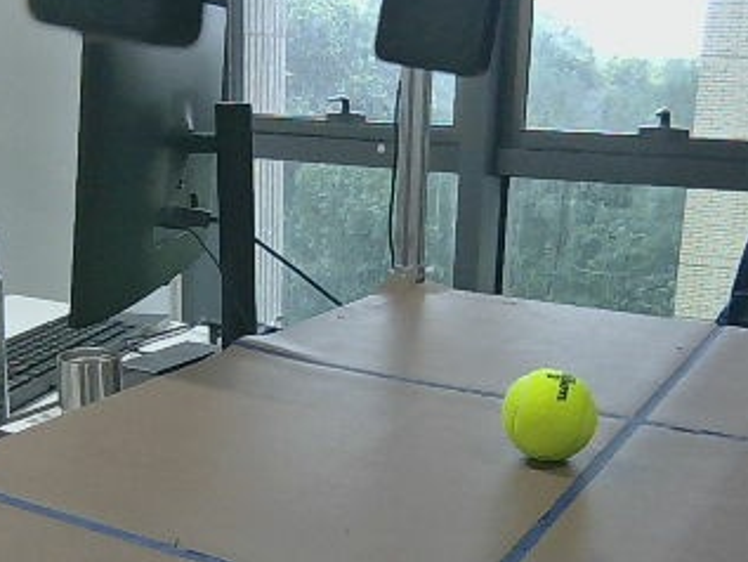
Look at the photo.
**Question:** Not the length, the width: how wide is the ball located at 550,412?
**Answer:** Probably around 6.5 cm.

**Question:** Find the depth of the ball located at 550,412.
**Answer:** Roughly 77.6 cm from the viewpoint.

